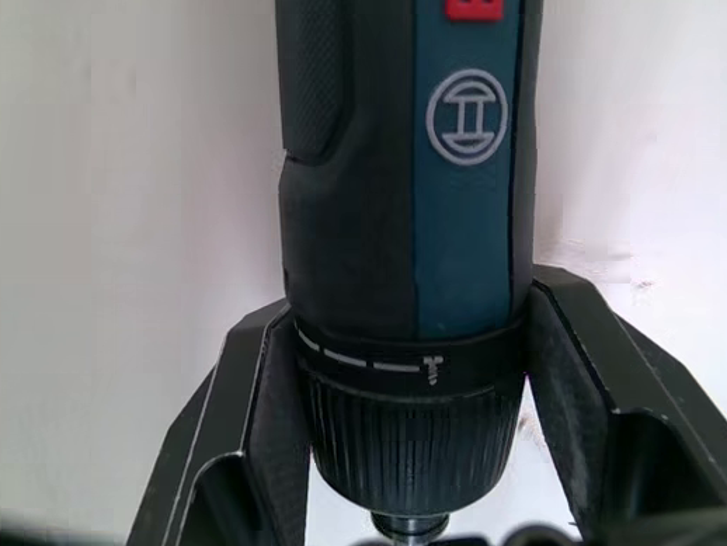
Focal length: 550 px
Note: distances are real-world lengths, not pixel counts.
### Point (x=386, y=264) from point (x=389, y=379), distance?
approximately 1.7 cm

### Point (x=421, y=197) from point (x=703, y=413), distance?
approximately 4.1 cm

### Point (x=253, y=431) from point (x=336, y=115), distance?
approximately 4.0 cm

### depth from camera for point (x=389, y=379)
approximately 7.6 cm

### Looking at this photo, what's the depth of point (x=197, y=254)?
approximately 11.4 cm

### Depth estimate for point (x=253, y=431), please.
approximately 6.4 cm

